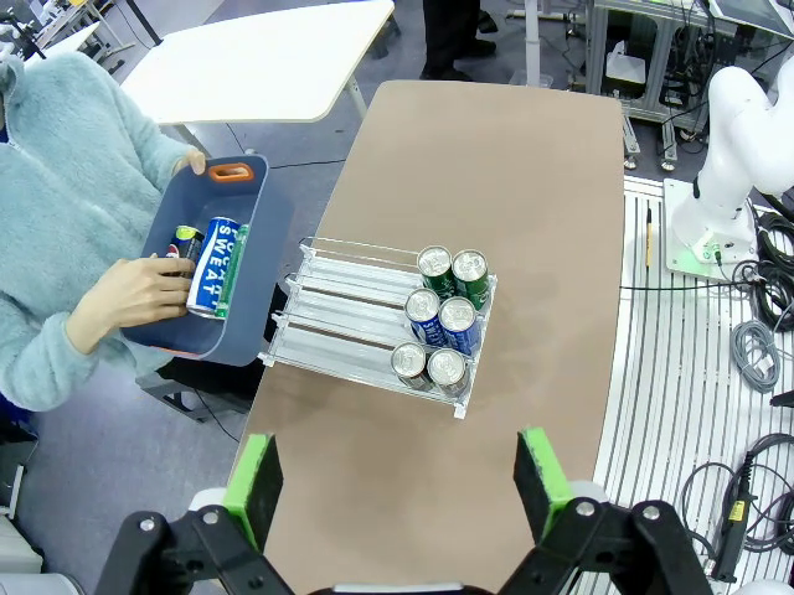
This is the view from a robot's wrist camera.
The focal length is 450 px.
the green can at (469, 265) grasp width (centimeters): 4.5
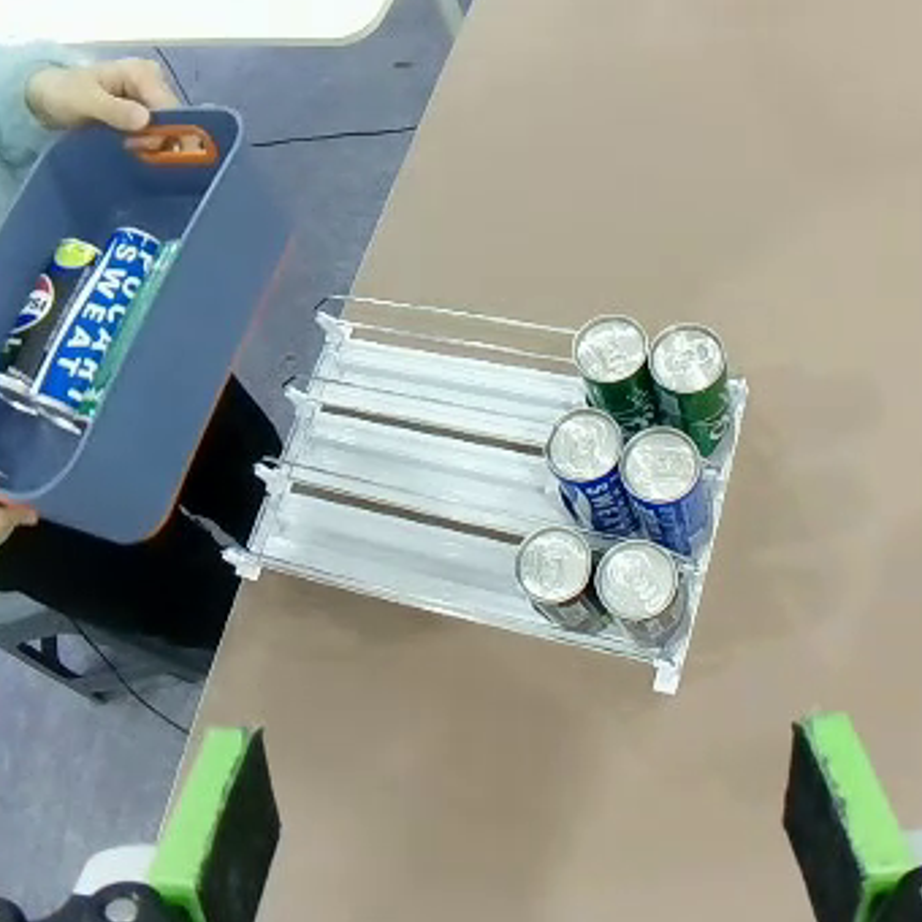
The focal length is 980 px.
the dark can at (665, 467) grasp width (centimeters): 4.6
